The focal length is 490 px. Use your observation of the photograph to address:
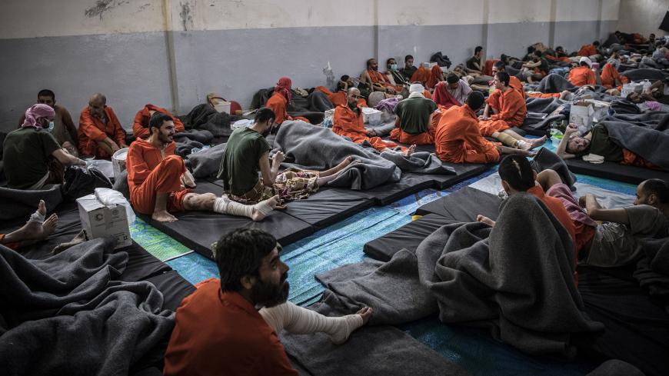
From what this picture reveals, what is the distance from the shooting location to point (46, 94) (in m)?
6.80

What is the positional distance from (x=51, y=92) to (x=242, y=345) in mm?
6345

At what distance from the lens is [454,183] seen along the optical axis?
19.8ft

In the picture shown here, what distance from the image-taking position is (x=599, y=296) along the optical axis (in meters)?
3.34

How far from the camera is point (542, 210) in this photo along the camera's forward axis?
2.79 meters

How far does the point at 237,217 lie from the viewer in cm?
473

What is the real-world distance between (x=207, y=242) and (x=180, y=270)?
330mm

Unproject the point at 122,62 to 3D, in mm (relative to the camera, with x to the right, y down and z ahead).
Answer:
(-3519, -2082, 8102)

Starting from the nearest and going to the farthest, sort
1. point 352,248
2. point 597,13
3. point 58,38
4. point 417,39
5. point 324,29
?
point 352,248, point 58,38, point 324,29, point 417,39, point 597,13

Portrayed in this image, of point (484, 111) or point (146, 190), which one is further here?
point (484, 111)

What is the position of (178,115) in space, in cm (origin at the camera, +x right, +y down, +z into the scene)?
(-284, -131, 886)

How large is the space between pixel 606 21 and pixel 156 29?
20909 millimetres

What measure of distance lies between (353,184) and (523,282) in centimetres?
283

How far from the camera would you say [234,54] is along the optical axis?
31.1 ft

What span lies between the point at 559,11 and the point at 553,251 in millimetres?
18847

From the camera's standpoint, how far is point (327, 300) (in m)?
3.32

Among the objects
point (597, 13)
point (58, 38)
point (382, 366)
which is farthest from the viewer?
point (597, 13)

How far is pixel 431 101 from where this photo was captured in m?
7.51

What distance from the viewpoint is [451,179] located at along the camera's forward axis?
19.4 ft

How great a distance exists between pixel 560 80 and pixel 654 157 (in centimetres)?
499

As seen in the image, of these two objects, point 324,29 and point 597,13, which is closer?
point 324,29

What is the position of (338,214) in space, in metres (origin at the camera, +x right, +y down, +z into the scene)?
(0.04, 0.27, 4.86)

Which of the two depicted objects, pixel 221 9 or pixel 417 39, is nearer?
pixel 221 9
